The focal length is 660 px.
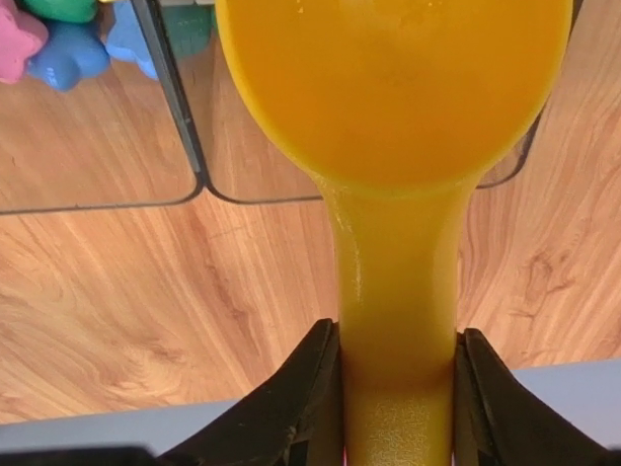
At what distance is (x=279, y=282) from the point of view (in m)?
0.339

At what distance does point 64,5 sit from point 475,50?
0.117 m

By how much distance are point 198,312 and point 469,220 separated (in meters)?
0.158

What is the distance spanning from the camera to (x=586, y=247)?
32.4 centimetres

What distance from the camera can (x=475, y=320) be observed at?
39.5cm

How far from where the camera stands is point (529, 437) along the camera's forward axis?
0.245 feet

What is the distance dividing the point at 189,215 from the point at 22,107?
0.079m

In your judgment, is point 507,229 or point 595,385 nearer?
point 507,229

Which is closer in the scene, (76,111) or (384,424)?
(384,424)

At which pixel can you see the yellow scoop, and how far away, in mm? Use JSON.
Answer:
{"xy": [406, 28], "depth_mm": 95}

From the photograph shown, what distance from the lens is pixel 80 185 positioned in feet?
0.863

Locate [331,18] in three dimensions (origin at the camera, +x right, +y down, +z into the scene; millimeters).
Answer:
(3, -31, 96)

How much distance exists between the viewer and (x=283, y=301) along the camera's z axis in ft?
1.176

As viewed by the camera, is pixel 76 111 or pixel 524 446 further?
pixel 76 111

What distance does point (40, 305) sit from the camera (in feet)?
1.142

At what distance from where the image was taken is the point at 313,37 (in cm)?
9.7

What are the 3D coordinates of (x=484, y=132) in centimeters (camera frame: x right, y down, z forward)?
(2.7, -1.5, 9.8)

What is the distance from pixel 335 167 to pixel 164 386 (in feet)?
1.284
